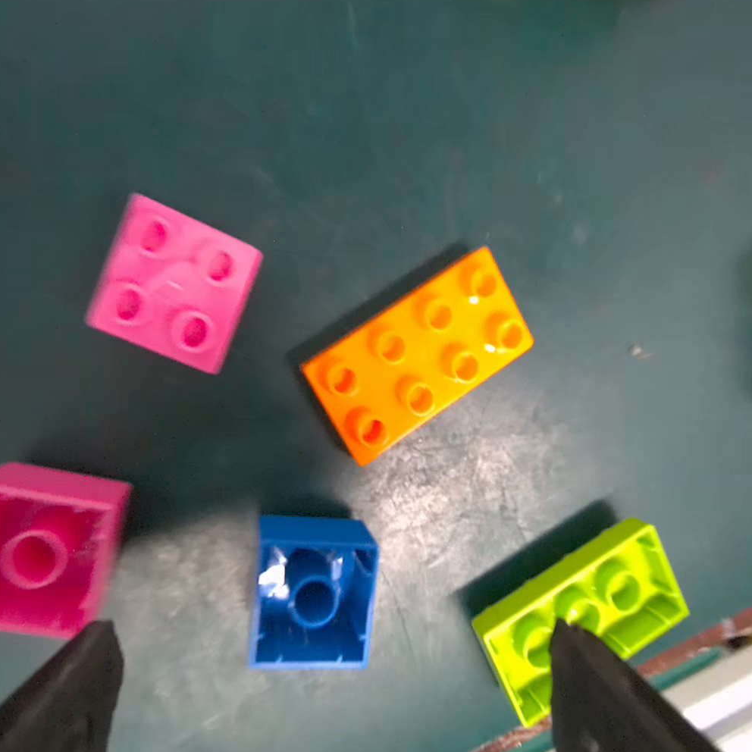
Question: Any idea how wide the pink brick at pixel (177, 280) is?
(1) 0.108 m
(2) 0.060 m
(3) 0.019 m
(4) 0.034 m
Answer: (4)

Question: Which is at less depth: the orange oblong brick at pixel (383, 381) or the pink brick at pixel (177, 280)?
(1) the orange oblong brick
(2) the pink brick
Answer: (2)

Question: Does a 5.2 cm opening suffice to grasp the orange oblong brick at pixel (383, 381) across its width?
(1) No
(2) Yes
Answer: (2)

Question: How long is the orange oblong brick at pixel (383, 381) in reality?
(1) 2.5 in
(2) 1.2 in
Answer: (1)

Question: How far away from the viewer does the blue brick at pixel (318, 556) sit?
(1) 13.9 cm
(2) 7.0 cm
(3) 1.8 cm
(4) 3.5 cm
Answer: (1)

